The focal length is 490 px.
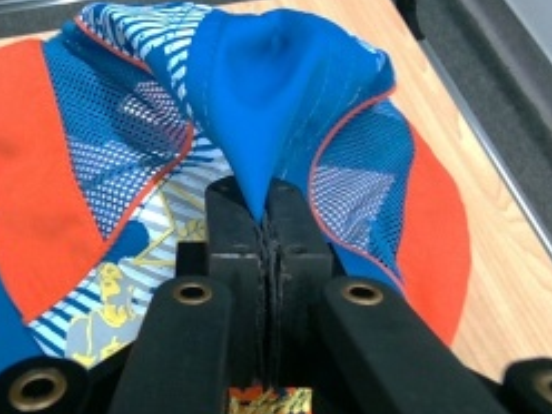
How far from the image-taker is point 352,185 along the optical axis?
139 mm

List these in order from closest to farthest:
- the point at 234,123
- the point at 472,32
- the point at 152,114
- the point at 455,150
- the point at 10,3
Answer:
1. the point at 234,123
2. the point at 152,114
3. the point at 455,150
4. the point at 10,3
5. the point at 472,32

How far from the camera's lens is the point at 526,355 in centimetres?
44.1

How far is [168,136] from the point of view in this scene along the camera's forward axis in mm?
130

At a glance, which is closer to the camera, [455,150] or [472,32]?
[455,150]

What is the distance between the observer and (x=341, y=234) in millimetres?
128

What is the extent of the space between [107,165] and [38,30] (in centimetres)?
124.7

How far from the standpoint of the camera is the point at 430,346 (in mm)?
63

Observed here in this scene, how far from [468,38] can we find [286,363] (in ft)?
5.261

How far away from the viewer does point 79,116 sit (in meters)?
0.137

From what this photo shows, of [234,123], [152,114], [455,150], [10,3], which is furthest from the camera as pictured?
[10,3]

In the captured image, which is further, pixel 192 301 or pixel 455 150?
pixel 455 150

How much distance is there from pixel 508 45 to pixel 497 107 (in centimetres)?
22.0

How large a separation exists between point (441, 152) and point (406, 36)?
0.482ft

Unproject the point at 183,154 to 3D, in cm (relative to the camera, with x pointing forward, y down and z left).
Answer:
(12.8, -1.4, 2.5)

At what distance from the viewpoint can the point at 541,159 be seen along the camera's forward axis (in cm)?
137.2

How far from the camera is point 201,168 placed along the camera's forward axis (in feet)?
0.415

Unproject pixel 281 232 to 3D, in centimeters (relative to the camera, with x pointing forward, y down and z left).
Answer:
(8.6, 0.4, -0.1)

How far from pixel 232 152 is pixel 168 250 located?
0.115 ft

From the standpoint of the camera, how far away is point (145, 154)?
132mm

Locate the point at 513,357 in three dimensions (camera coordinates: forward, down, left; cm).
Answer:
(43.6, 12.4, -19.3)

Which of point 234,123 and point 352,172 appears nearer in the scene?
point 234,123

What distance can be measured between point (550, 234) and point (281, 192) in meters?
1.352
